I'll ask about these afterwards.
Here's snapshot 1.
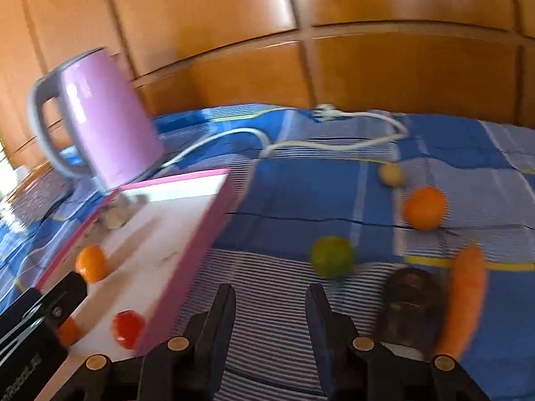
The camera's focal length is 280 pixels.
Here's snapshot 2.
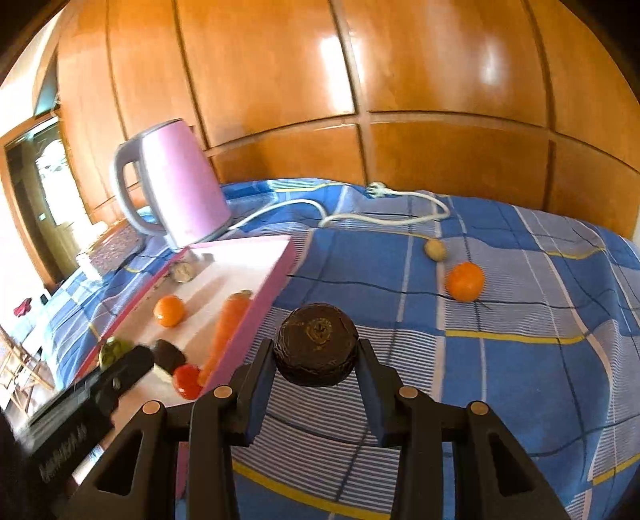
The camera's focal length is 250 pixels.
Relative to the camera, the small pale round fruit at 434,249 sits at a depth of 26 cm.
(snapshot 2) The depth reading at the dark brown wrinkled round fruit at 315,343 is 11 cm.
